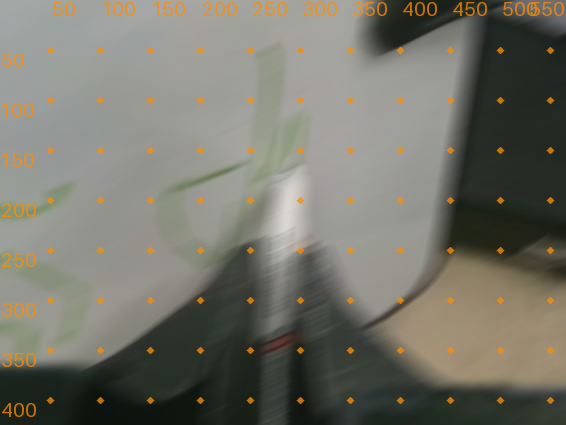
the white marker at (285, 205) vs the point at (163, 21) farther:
the white marker at (285, 205)
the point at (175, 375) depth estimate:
0.068 metres
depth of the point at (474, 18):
0.200 metres
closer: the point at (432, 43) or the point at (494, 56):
the point at (432, 43)
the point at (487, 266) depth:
0.398 metres
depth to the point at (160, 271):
0.185 metres
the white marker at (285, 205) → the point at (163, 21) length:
0.059 metres
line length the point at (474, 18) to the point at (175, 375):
0.178 metres
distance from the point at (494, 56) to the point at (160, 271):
0.337 metres
